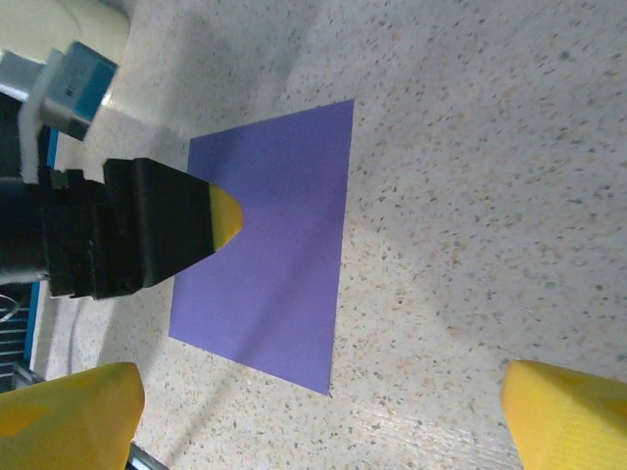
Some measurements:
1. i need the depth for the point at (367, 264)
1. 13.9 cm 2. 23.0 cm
2.
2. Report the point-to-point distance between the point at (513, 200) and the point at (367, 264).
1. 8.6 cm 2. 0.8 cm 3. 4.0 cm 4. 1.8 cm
1.
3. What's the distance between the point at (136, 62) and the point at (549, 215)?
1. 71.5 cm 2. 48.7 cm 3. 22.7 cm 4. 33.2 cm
2.
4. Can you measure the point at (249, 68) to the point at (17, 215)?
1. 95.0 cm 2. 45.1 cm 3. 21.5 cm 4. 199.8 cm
3.
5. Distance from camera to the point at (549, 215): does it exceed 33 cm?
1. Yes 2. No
2.
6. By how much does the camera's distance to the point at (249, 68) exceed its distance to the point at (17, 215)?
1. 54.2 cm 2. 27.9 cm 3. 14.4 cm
3.
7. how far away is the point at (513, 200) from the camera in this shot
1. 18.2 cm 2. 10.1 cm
1.
